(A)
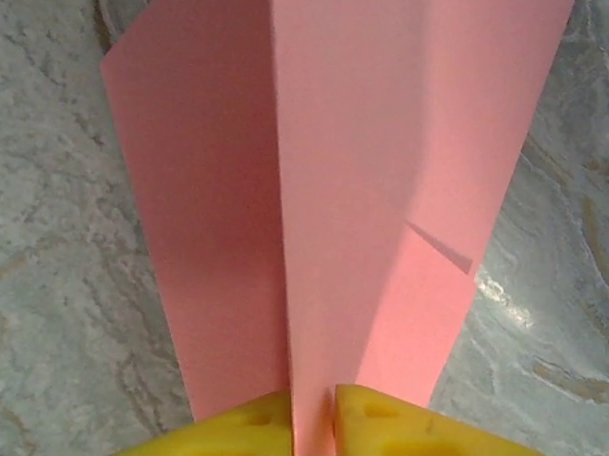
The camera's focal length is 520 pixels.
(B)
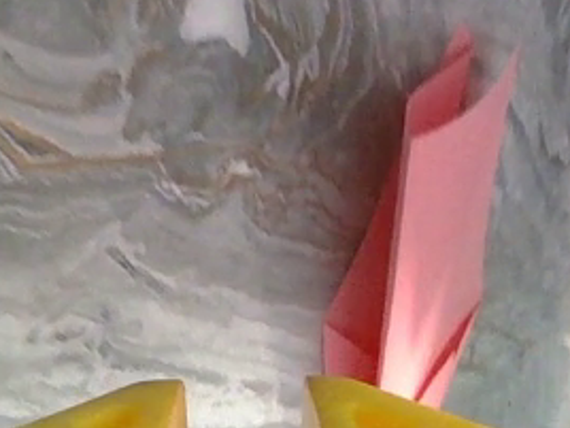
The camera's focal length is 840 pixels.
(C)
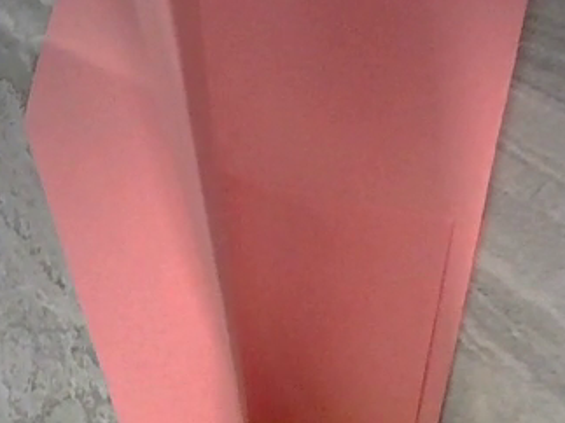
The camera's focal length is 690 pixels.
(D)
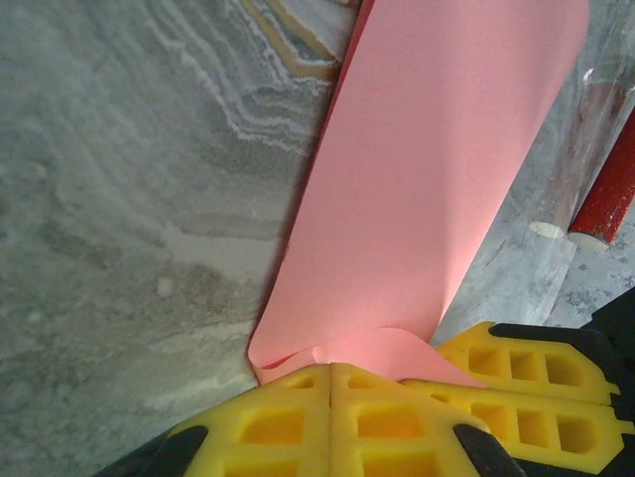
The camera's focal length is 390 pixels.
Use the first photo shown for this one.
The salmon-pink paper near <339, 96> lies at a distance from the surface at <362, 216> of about 2.9 centimeters.
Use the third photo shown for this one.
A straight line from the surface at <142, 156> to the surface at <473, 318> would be 6.3 centimeters long.
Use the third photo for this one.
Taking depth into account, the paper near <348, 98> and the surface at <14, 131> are 8.1 centimeters apart.
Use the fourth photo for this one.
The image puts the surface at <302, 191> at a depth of 6.8 centimeters.
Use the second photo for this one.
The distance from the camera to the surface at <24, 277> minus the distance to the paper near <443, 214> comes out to -10.2 centimeters.
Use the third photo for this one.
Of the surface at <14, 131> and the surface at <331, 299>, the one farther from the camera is the surface at <14, 131>.
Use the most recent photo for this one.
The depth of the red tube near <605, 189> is 39.4 centimeters.
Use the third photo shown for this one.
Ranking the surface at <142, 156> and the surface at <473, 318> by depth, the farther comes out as the surface at <142, 156>.
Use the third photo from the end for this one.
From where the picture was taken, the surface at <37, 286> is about 15.3 centimeters away.
